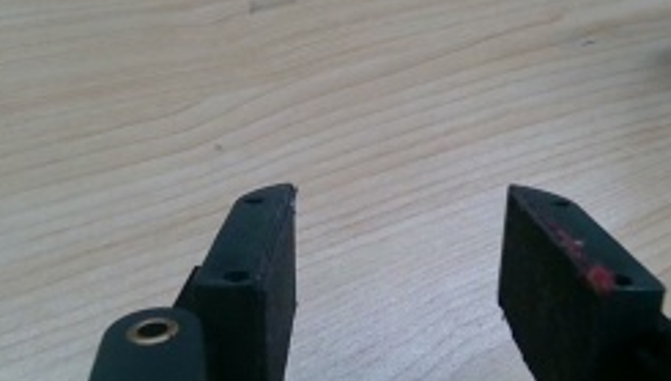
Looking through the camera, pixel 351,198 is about 0.175 m away.
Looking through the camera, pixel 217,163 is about 0.184 m away.
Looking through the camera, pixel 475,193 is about 0.178 m away.
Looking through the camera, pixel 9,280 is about 0.152 m away.
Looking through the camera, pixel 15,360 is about 0.137 m away.
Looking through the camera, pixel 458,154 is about 0.190 m away.
